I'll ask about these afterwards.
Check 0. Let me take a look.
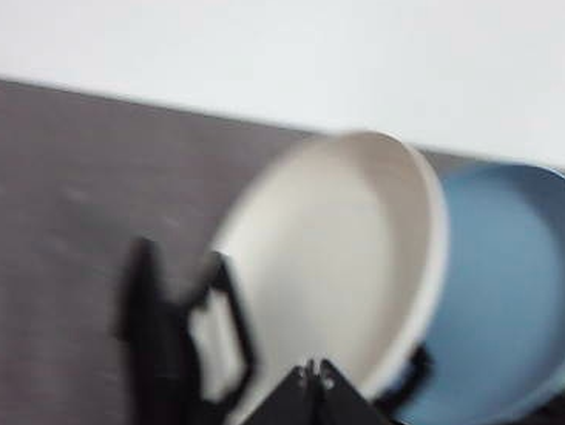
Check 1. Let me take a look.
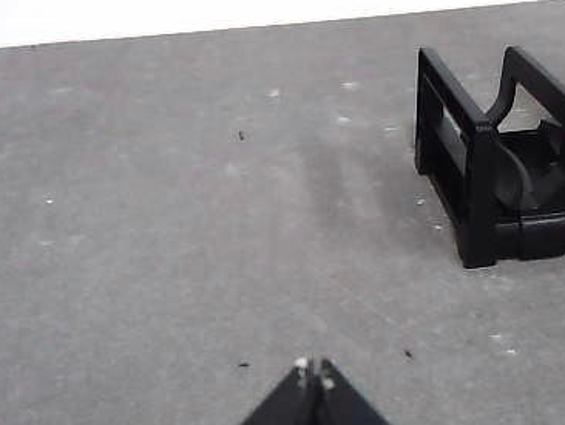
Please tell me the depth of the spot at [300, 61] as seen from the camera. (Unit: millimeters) Estimated at 642 mm.
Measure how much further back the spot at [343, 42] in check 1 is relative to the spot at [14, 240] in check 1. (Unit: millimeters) Close to 273 mm.
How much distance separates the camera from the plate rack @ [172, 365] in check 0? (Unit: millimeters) I'd estimate 364 mm.
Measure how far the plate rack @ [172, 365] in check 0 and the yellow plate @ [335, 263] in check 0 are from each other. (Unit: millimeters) 129 mm or so.
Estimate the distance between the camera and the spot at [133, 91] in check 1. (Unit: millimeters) The spot at [133, 91] in check 1 sits about 605 mm away.
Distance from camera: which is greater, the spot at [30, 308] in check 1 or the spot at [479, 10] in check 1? The spot at [479, 10] in check 1 is the farther one.
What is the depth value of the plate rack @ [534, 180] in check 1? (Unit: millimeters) Roughly 379 mm from the viewpoint.
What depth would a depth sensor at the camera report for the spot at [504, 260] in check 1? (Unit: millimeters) I'd say 354 mm.
